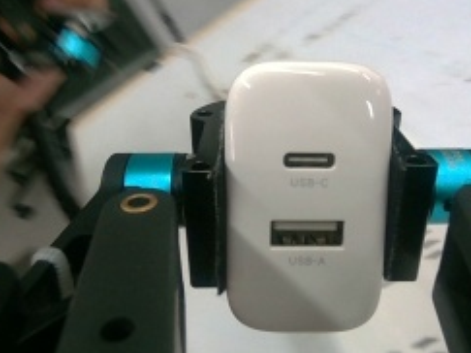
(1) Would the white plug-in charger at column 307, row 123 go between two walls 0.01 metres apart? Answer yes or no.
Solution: No
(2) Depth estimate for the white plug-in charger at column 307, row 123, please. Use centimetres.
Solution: It's roughly 8.8 centimetres from the lens.
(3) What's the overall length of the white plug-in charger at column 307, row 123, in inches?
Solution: I'd guess 2.3 inches.
